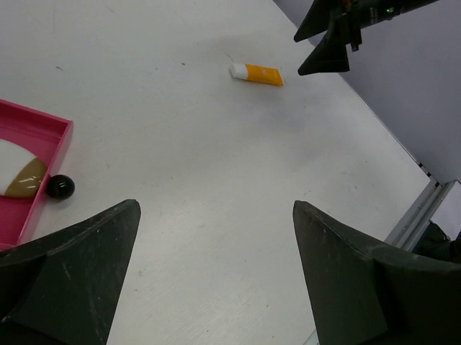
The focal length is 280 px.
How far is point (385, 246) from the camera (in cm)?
8.5
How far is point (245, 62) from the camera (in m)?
0.594
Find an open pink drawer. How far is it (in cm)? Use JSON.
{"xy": [50, 126], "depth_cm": 36.3}
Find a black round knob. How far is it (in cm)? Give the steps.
Position in the image: (60, 187)
Endpoints: (60, 175), (60, 200)
Span in pixels = 200 - 175 = 25 px
Physical span ≈ 2.9 cm
Depth = focal length * physical span / span in pixels = 280 * 2.9 / 25 = 32.5 cm
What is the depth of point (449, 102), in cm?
62.8
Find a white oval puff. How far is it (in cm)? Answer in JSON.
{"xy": [11, 162], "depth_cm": 30.9}
